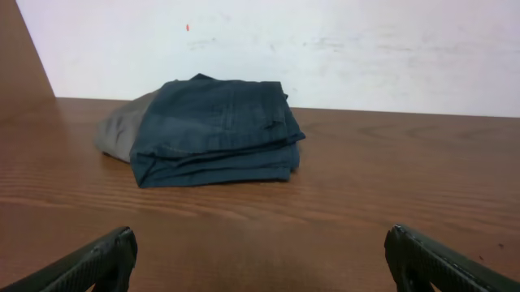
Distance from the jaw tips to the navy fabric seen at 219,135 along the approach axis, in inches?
11.1in
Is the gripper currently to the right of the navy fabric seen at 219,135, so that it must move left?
yes
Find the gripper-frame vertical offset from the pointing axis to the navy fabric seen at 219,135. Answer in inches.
3.2in down
